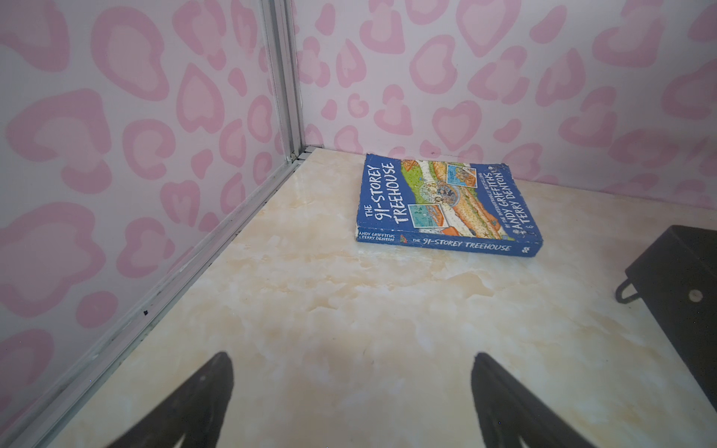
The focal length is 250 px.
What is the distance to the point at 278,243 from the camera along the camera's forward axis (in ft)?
0.955

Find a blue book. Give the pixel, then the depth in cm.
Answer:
(446,205), 29.8 cm

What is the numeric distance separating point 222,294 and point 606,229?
1.470ft

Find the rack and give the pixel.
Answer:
(682, 295)

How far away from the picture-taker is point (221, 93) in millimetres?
339

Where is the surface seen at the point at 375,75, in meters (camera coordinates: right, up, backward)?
(0.044, 0.225, -0.407)

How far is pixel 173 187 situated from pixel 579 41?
52.9cm

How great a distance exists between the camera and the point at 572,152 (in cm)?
38.0

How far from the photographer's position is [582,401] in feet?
0.582

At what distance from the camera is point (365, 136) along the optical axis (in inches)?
18.54

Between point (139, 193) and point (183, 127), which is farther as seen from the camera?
point (183, 127)

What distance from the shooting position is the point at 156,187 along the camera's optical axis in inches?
11.14

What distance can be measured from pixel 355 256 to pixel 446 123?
279mm

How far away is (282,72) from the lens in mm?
426

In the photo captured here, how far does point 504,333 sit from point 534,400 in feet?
0.568

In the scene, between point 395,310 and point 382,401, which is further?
point 395,310

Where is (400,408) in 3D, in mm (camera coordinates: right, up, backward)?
(36, -120, -174)

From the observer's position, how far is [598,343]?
0.207m

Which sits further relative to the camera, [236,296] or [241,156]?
[241,156]
